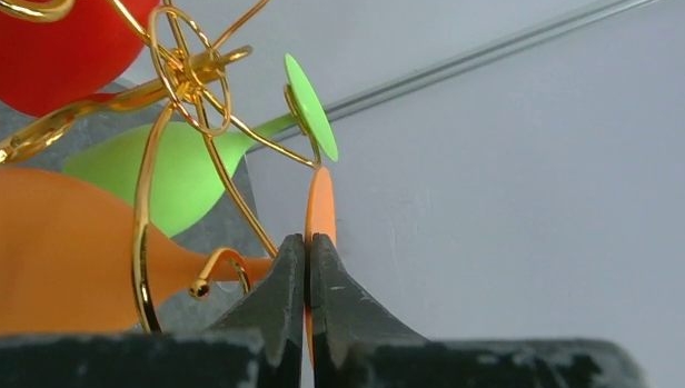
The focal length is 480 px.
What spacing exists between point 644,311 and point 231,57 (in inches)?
31.15

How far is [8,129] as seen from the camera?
1.524 feet

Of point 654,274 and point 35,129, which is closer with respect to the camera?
point 35,129

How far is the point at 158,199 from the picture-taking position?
0.295m

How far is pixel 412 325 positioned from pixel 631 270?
358 millimetres

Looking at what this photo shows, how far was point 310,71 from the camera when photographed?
81.8 centimetres

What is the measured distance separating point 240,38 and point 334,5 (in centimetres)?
14.2

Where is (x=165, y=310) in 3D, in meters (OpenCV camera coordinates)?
(-0.229, 0.150, 0.610)

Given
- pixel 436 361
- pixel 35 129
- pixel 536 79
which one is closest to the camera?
pixel 436 361

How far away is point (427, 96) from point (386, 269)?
338mm

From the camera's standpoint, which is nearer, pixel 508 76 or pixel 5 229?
pixel 5 229

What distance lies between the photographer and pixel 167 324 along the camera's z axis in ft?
1.984

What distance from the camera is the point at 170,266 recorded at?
162mm

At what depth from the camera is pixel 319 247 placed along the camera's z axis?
12.6cm

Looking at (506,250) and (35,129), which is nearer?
(35,129)

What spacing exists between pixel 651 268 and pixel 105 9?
0.821 meters

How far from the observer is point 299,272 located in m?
0.109

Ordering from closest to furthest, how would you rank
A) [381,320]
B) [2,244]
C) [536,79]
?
[381,320] → [2,244] → [536,79]

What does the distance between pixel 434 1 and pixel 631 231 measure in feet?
1.562

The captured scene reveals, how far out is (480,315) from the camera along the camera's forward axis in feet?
2.719

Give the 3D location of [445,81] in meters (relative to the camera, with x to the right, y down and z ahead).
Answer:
(0.194, -0.214, 0.918)

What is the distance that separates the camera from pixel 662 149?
78.6 centimetres

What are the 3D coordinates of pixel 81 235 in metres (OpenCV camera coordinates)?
(-0.086, 0.014, 0.153)
